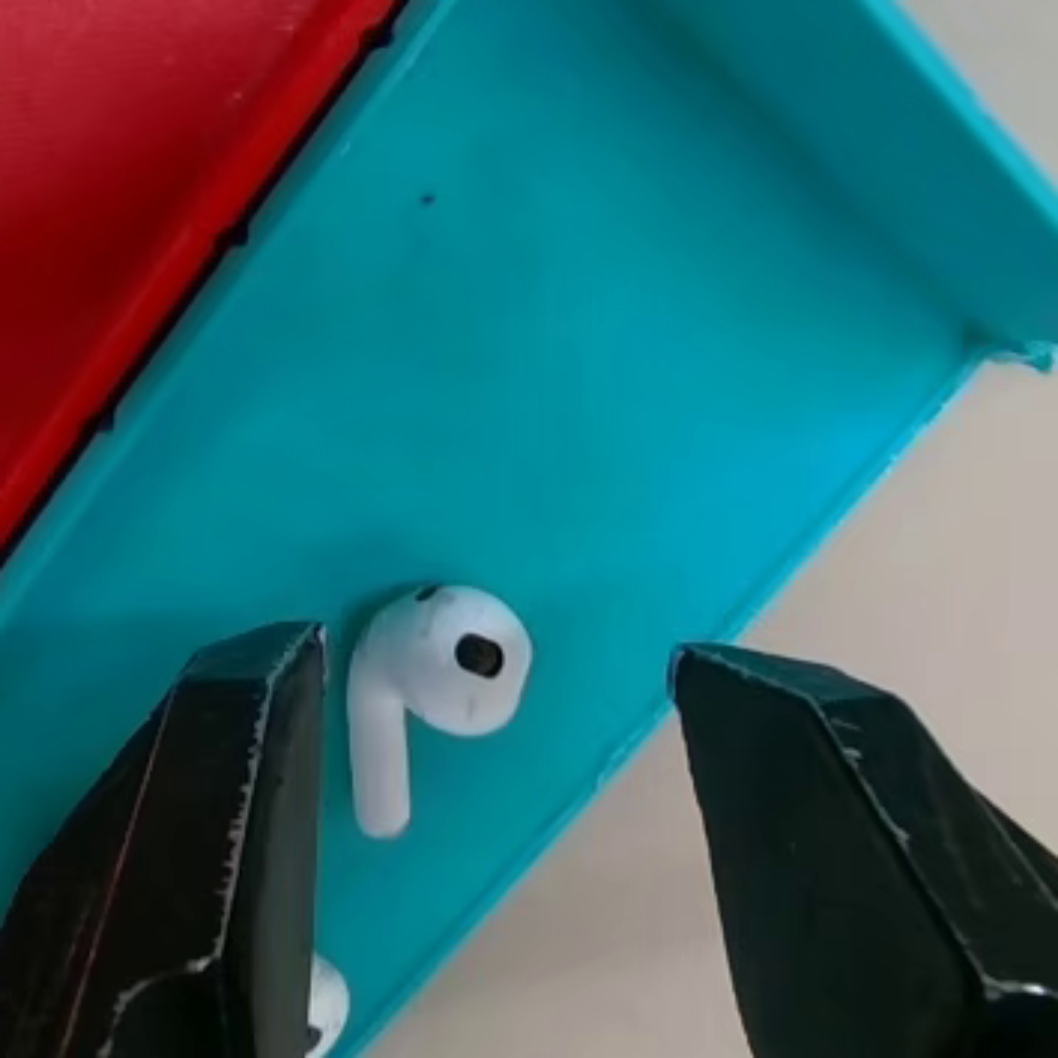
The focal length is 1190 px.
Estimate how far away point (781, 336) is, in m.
0.122
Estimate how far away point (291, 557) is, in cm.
11.9
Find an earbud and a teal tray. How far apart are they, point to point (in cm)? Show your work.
Earbud: pixel (428, 673), depth ≈ 11.8 cm
Teal tray: pixel (676, 336), depth ≈ 12.0 cm
Offset in the image plane ≈ 4.2 cm
Depth offset = 12.0 - 11.8 = 0.2 cm
Straight-line distance = √(offset in the image plane² + depth offset²) = √(4.2² + 0.2²) = 4.2 cm
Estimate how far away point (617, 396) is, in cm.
12.1
